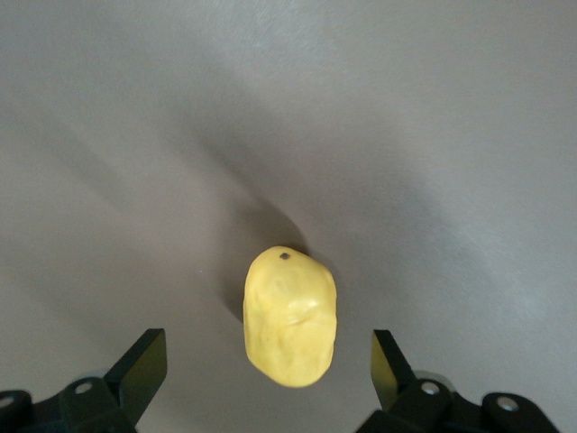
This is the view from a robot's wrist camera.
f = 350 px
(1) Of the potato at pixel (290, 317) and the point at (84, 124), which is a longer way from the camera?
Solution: point at (84, 124)
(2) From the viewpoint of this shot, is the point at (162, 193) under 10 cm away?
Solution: nope
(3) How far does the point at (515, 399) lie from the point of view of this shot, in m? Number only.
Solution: 0.095
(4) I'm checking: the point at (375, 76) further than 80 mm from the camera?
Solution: yep
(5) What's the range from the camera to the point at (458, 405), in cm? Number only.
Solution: 10.1
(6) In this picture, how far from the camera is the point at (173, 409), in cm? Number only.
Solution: 26.4
